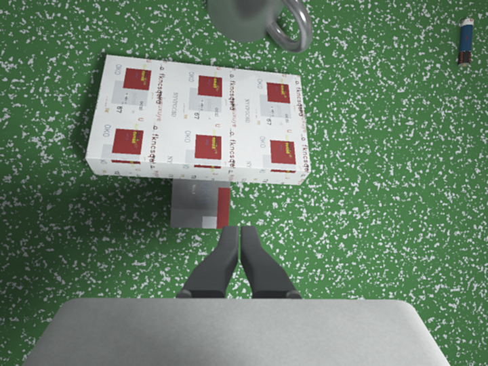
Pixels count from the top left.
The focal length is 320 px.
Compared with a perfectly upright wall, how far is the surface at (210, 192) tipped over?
90 deg.
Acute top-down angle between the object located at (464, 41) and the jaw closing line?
86 deg.
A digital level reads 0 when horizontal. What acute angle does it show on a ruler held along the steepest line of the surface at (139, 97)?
24 deg.
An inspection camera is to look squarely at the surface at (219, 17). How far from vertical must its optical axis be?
90 deg.
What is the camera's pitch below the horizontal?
81 deg.
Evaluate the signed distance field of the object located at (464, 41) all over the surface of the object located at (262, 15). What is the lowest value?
0.173 m.
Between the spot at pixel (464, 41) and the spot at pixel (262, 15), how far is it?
0.214 m.
